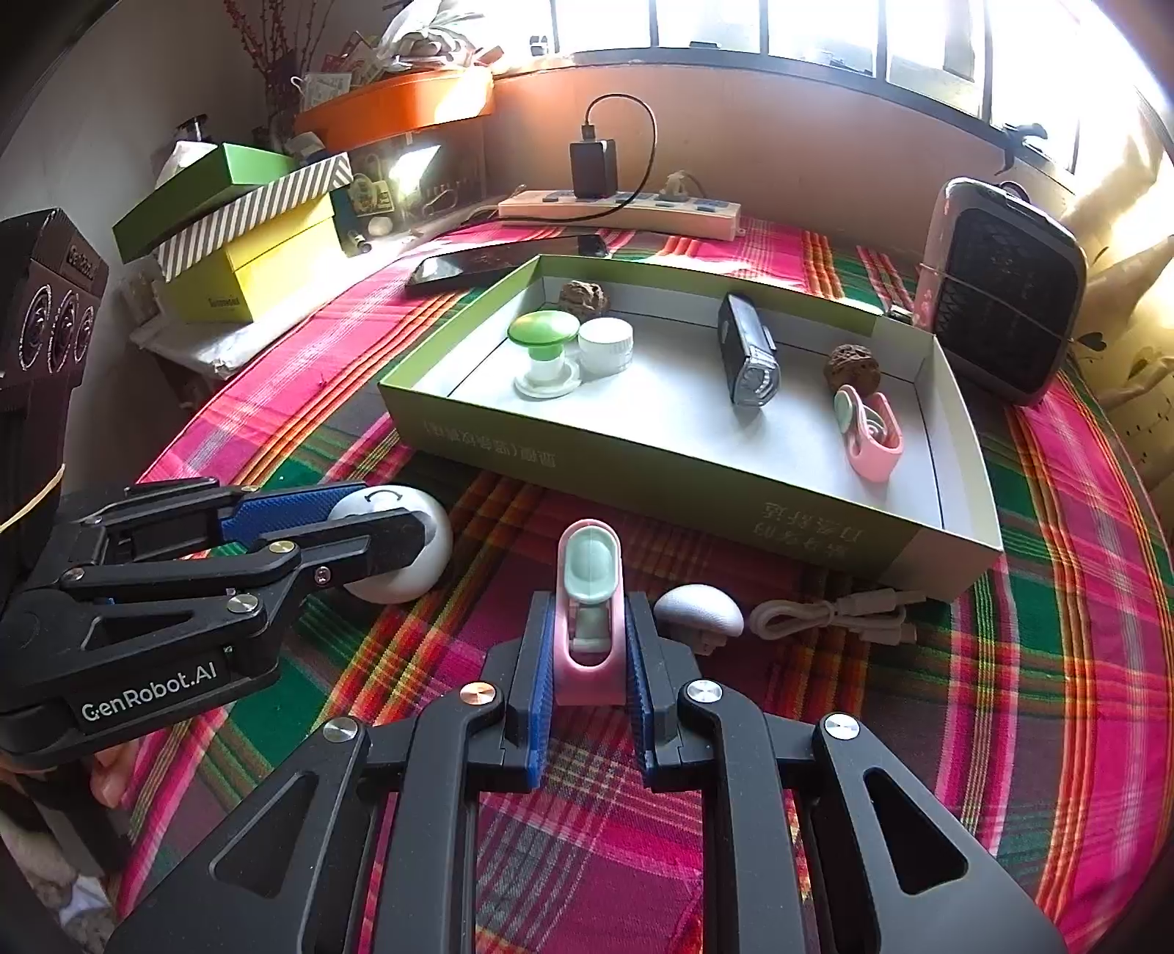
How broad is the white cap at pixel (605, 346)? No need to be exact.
about 3 cm
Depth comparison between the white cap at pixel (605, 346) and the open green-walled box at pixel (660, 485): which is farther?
the white cap
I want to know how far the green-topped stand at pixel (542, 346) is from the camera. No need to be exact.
about 19 cm
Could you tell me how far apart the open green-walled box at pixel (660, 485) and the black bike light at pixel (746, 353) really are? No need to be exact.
about 8 cm
